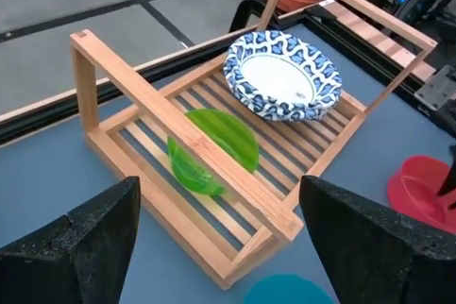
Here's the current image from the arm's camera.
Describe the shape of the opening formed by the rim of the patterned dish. It is round with a wavy, scalloped edge.
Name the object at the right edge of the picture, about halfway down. A red bowl-like container
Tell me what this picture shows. A gripper's two dark fingers reach toward a slatted wooden rack holding a green dish and a blue-and-white patterned bowl on a blue-grey surface, with a red container off to the right.
How far off is the green bowl near (232, 134) from the hand's fingertips (mm)? Format: JSON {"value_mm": 318}
